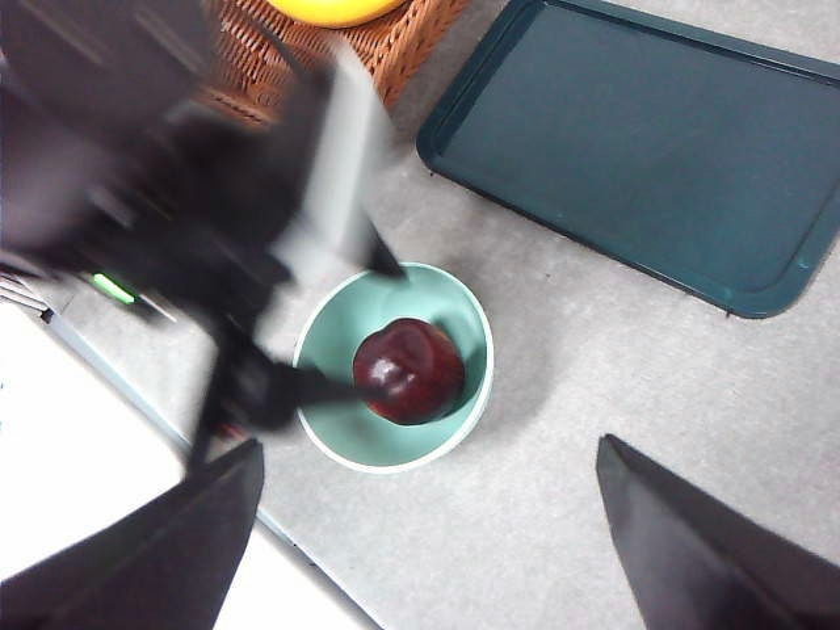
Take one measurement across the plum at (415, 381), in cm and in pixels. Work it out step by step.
Real size ≈ 5.9 cm
Opposite edges: (383, 328), (436, 417)
Size in pixels = √((436 − 383)² + (417 − 328)²) = 104 px
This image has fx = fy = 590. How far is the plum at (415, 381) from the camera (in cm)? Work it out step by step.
Distance from the camera = focal length × real size / size in pixels = 590 × 5.9 / 104 = 33.5 cm
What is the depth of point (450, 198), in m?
0.414
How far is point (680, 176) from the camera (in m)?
0.363
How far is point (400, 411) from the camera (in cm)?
32.5
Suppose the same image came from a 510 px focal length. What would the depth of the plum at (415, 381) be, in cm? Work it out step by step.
Distance from the camera = focal length × real size / size in pixels = 510 × 5.9 / 104 = 28.9 cm
